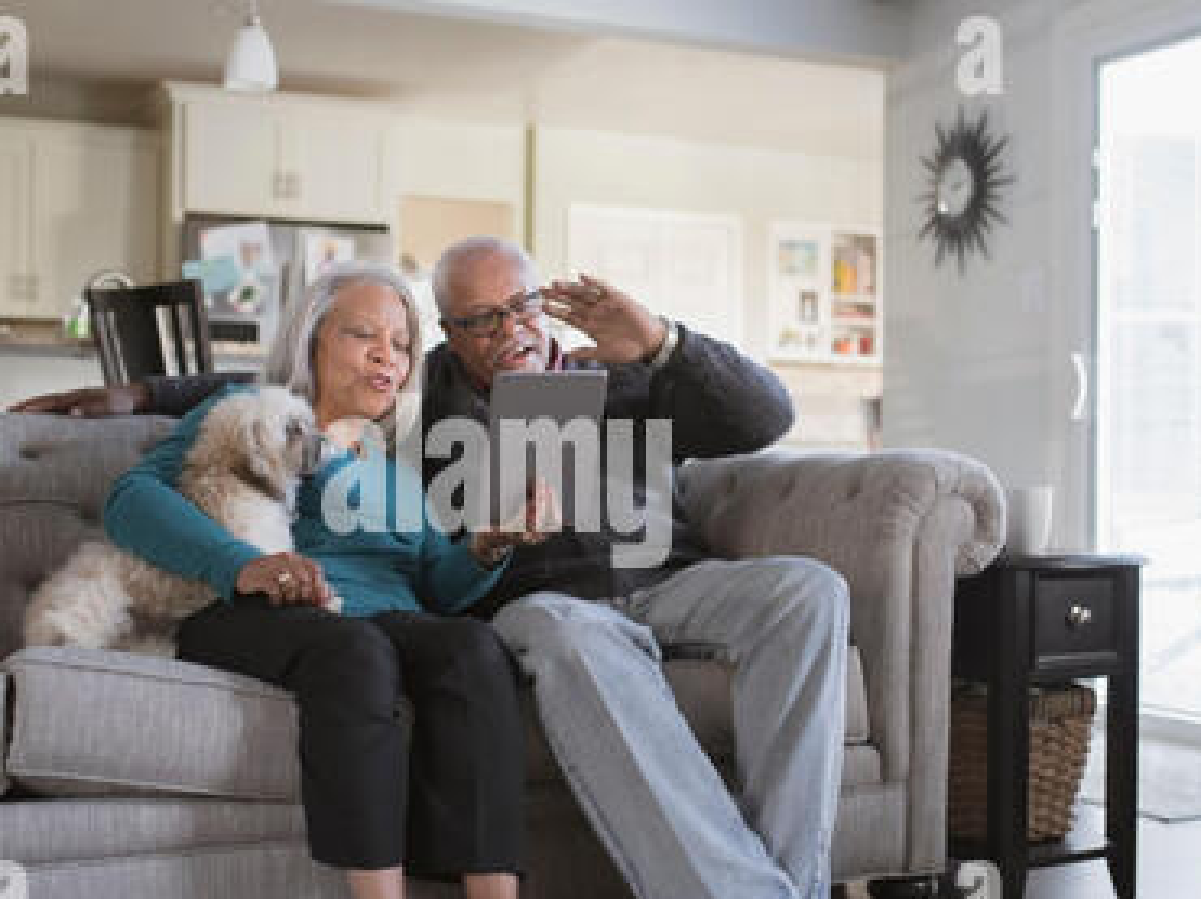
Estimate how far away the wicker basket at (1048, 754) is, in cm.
233.0
